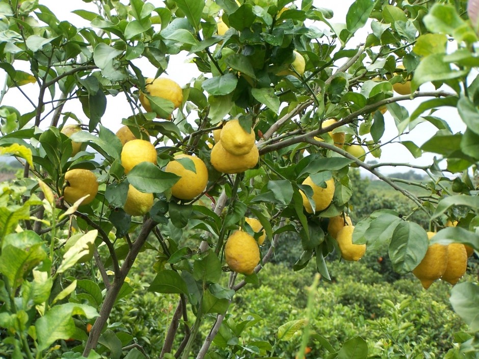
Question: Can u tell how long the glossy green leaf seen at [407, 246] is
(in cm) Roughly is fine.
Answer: 9 cm

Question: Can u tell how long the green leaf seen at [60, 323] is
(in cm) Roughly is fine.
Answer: 8 cm

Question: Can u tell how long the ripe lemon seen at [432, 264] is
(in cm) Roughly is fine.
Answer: 9 cm

